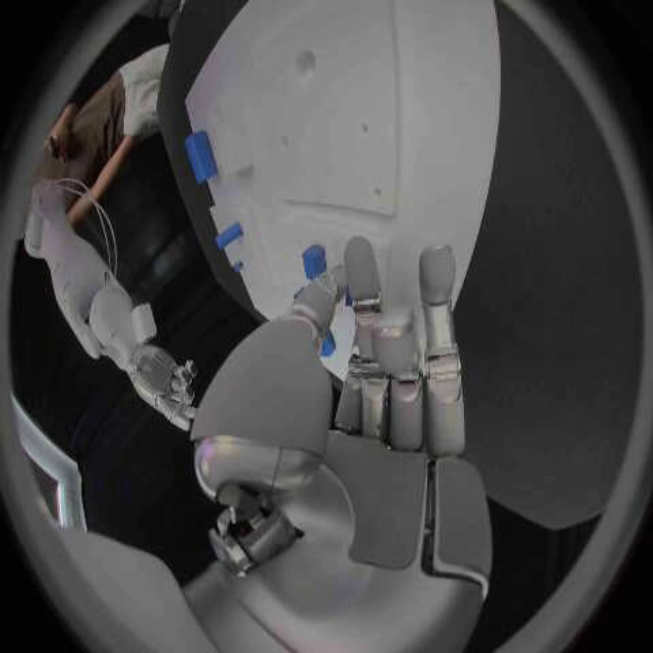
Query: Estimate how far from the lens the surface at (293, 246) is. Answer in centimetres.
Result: 19.3 cm
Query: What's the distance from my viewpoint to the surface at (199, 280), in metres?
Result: 1.116 m
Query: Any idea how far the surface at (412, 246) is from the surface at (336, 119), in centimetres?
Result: 8.1 cm
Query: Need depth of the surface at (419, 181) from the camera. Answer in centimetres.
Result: 8.6 cm
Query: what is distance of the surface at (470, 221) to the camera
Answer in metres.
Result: 0.079 m
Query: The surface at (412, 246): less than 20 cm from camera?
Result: yes
